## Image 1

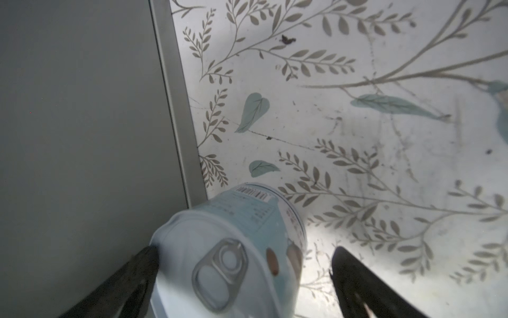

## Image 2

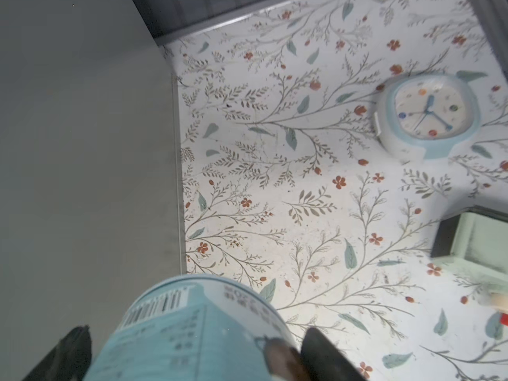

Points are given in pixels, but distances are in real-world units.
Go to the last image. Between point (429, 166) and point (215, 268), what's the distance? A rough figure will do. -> 30 cm
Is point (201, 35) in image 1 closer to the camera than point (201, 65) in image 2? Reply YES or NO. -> YES
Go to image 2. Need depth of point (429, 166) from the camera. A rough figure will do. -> 39 cm
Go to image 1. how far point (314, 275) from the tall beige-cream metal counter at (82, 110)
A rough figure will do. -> 16 cm
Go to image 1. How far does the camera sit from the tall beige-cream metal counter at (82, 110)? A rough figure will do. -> 9 cm
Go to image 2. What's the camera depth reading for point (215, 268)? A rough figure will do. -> 37 cm
